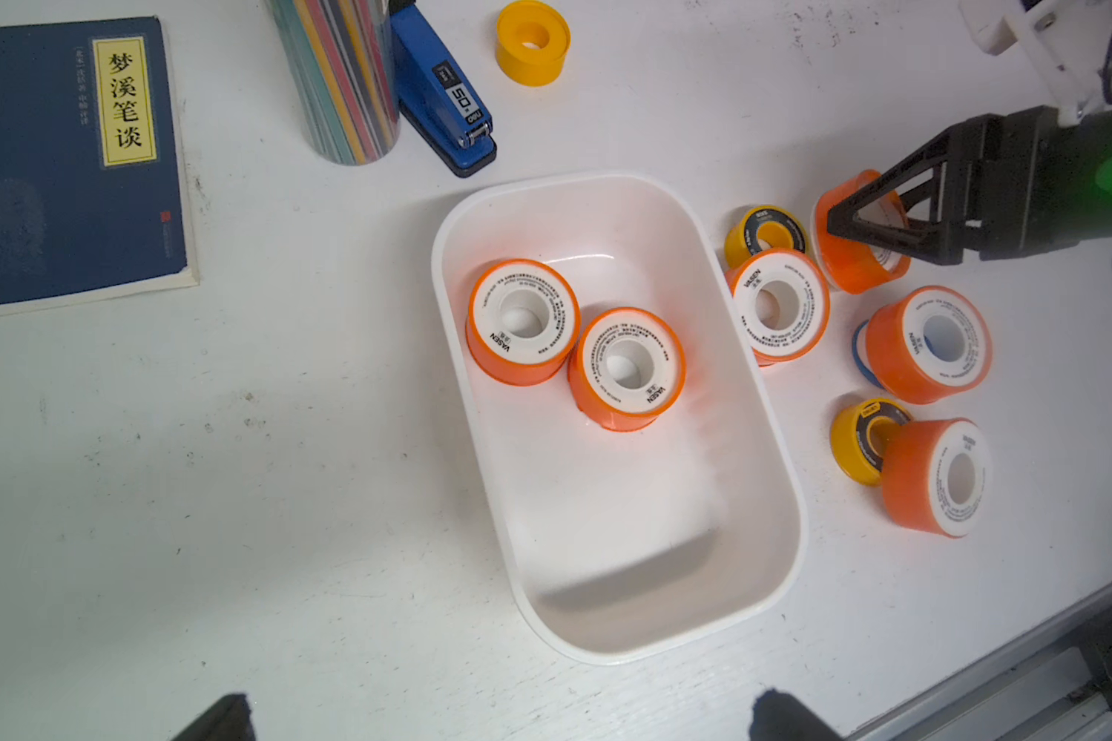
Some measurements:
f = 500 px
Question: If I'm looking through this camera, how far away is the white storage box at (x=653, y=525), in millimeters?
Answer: From the viewpoint of this photo, the white storage box at (x=653, y=525) is 316 mm away.

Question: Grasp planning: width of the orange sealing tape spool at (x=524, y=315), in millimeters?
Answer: The orange sealing tape spool at (x=524, y=315) is approximately 68 mm in width.

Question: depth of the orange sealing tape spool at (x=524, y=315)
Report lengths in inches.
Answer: From the viewpoint of this photo, the orange sealing tape spool at (x=524, y=315) is 13 in away.

